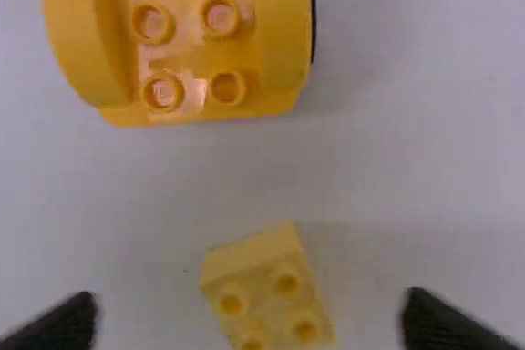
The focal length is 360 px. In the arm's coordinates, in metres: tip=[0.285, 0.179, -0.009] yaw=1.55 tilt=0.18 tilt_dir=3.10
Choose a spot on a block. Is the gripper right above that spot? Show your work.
Block: pixel (258, 286)
Going straight down, the gripper lands at: (252, 301)
Gap right in the picture ~ 0.002 m
Gap up in the picture ~ 0.004 m
Picture right, in the arm's axes = (cos(yaw), sin(yaw)) = (cos(1.55), sin(1.55)) = (0.021, 1.000)
Picture up, in the arm's axes = (-sin(yaw), cos(yaw)) = (-1.000, 0.021)
Move = gap right * picture right + gap up * picture up = 0.002 * (0.021, 1.000) + 0.004 * (-1.000, 0.021) = (-0.004, 0.002) m
New position = tip + move = (0.285, 0.179) + (-0.004, 0.002) = (0.281, 0.181) m
Length of the move = sqrt((-0.004)**2 + 0.002**2) = 0.004 m
Lined up (within 0.02 m)? 0.004 < 0.02, so yes
